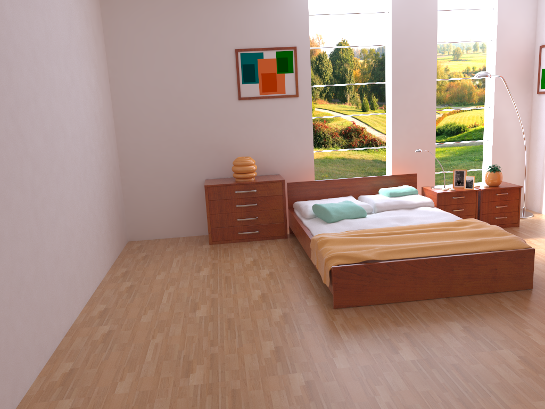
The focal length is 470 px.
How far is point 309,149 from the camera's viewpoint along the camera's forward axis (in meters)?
5.18

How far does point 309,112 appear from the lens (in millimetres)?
5107

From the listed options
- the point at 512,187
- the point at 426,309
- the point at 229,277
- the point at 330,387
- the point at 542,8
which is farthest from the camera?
the point at 542,8

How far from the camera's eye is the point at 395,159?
5.32 meters

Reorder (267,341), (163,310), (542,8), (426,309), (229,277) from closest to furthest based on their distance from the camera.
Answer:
(267,341) → (426,309) → (163,310) → (229,277) → (542,8)

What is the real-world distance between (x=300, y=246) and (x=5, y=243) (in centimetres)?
283

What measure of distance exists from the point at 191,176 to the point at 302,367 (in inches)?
120

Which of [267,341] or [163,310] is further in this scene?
[163,310]

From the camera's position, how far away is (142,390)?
236cm

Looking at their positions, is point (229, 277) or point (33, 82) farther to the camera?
point (229, 277)

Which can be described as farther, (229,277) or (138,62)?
(138,62)

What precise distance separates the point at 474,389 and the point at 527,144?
4131mm

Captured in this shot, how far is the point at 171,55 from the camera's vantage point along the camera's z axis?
4.83 meters

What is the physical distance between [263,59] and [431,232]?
2548 mm

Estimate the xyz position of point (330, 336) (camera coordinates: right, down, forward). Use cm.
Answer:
(34, 78, 279)

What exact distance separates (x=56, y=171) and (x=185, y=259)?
1.63 m

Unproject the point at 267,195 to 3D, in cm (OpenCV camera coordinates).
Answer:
(-5, -10, 481)

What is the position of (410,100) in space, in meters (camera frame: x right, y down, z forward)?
(1.52, -1.14, 5.21)

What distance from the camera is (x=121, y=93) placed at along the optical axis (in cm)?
485

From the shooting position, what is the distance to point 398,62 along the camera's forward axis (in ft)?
16.8

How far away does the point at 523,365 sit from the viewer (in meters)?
2.39

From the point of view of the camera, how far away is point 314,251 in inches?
144

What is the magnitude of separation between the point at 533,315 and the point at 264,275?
6.38ft
